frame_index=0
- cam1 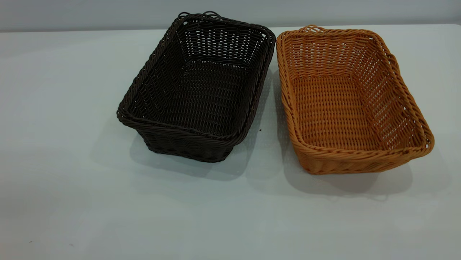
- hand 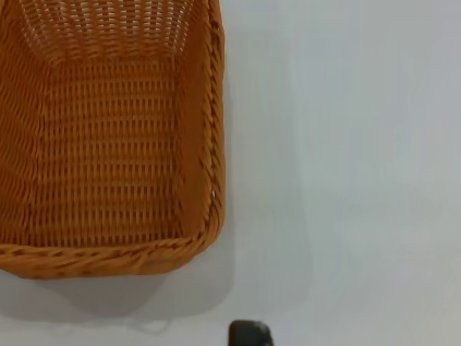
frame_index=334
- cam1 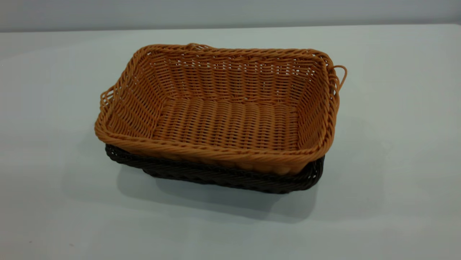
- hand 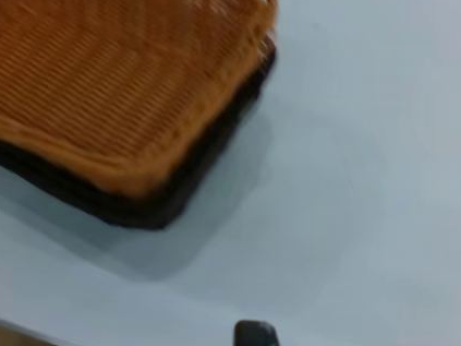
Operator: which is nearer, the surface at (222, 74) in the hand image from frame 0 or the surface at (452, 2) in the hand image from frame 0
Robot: surface at (222, 74) in the hand image from frame 0
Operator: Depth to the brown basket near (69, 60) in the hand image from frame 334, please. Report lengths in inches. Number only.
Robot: 23.2
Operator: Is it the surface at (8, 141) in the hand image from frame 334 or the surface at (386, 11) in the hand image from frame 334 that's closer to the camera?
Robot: surface at (8, 141) in the hand image from frame 334
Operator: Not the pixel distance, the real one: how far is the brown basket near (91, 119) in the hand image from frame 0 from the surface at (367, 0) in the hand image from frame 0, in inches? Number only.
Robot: 12.0
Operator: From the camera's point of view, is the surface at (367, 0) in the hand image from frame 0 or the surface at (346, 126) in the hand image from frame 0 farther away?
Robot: surface at (367, 0) in the hand image from frame 0
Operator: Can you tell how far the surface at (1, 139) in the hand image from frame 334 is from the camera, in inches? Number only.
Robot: 18.0
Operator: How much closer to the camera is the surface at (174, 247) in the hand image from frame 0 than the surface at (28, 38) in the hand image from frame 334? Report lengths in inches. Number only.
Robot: 7.3
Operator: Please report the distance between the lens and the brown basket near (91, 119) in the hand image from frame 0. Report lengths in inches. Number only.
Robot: 23.4
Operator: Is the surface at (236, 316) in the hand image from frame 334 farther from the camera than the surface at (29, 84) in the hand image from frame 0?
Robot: No
